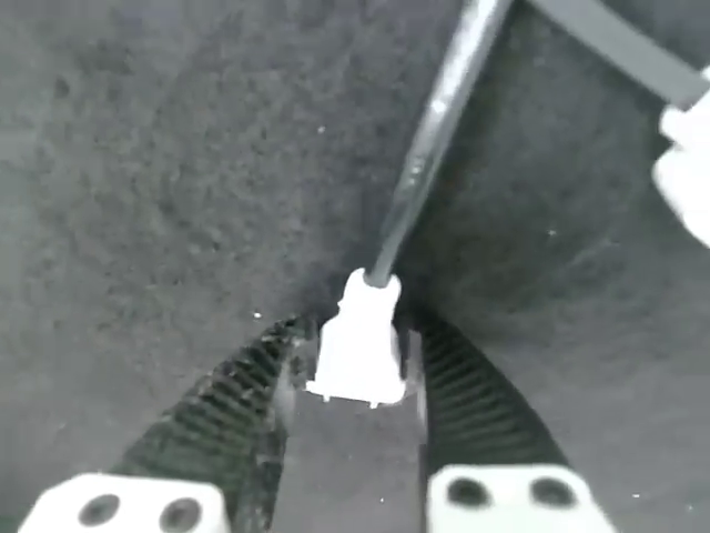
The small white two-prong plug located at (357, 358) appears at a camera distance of 11.7cm.
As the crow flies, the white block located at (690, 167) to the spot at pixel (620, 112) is 1.5cm.
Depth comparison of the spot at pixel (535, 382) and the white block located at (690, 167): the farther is the spot at pixel (535, 382).
